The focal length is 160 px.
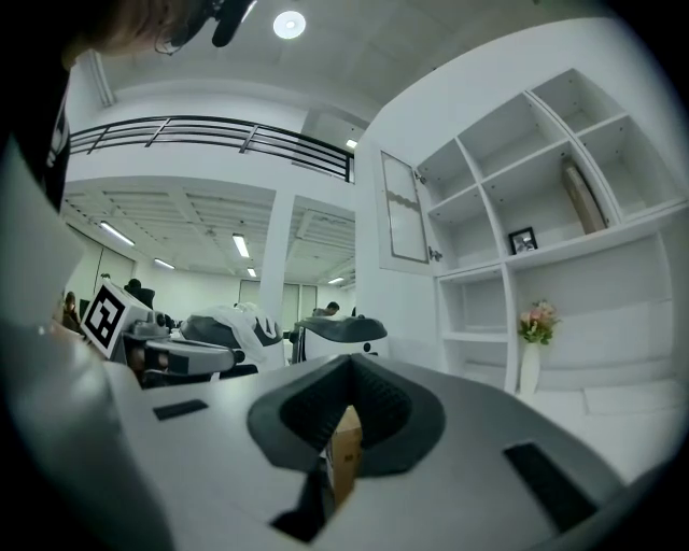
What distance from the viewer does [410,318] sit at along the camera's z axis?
105.6 cm

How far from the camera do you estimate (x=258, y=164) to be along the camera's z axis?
1.553 metres

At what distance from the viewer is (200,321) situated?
53.7cm

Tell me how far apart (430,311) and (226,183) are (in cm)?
228.2

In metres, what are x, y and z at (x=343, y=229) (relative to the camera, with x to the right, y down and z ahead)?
(-0.079, -0.799, 2.837)

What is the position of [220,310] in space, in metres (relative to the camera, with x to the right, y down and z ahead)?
(-0.550, 0.155, 0.583)

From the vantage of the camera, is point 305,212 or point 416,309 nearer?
point 416,309

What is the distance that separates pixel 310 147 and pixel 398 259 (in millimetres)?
2654

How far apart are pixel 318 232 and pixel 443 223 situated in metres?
2.457

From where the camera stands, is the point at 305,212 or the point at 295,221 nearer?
the point at 305,212

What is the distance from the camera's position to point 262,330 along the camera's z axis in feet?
2.180

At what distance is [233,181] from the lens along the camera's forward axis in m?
1.409

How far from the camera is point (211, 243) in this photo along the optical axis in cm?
331.0

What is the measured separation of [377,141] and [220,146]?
2064 millimetres

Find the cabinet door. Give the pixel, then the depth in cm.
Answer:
[406,210], 64.7 cm

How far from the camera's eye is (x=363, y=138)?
6.805ft

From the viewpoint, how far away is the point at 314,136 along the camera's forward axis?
323.5 cm

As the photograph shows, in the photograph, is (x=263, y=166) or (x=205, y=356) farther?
(x=263, y=166)
